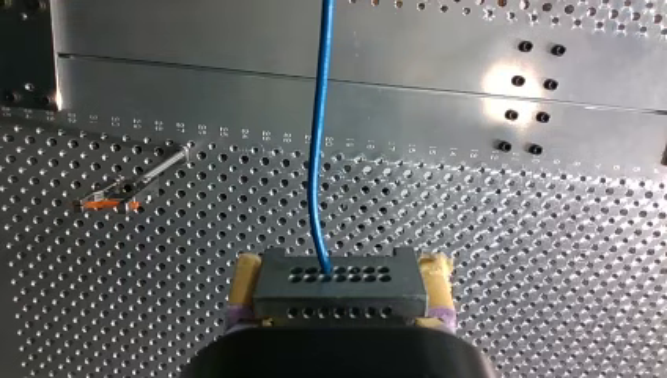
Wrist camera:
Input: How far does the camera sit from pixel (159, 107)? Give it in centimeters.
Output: about 43.9 cm
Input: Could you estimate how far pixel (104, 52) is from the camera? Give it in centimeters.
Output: about 42.3 cm
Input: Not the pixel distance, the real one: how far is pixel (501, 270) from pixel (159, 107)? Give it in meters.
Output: about 0.374 m
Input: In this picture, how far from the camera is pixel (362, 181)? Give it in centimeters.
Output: about 46.2 cm
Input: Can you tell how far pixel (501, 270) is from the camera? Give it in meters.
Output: about 0.494 m
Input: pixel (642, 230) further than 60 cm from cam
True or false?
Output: false
